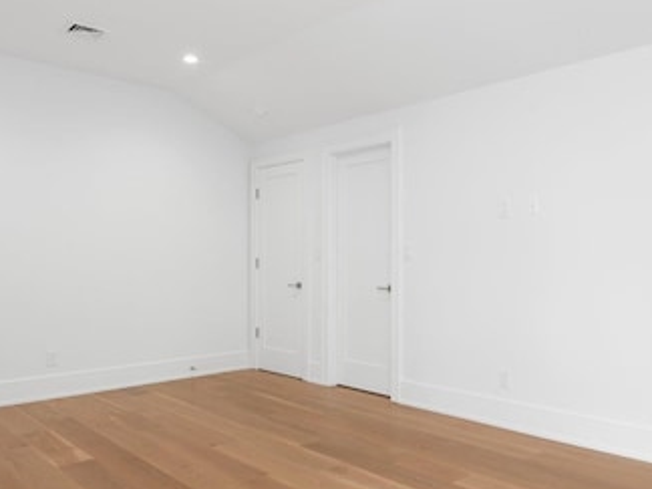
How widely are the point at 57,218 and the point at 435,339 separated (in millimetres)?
3572

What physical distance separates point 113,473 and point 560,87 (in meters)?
3.73

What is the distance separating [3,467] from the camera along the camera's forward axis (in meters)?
3.43

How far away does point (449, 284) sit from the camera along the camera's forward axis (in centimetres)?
445

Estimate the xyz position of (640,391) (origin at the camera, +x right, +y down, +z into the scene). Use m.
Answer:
(1.93, 0.90, 3.31)

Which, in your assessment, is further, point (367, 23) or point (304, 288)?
point (304, 288)

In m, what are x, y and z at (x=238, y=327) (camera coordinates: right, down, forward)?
(-0.98, 0.95, 6.43)

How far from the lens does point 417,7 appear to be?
3.70 m

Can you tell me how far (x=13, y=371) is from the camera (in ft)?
16.4

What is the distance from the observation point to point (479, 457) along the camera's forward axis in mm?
3399

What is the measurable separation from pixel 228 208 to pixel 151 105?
1324 mm

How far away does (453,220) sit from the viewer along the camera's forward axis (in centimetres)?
444

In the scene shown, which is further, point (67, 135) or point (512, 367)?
point (67, 135)

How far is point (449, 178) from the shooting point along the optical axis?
4.47 metres

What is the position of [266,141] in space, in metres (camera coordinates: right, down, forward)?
(-0.65, -1.14, 6.37)

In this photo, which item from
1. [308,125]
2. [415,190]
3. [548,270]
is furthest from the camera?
[308,125]

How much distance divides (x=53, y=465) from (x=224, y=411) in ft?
4.61

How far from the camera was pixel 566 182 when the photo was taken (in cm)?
373

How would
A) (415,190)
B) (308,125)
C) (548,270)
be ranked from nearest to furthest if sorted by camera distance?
(548,270), (415,190), (308,125)

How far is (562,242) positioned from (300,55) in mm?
2521

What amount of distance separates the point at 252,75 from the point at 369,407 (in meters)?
3.13

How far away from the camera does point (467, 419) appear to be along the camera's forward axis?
4.22 metres

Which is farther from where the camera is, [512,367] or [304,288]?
[304,288]
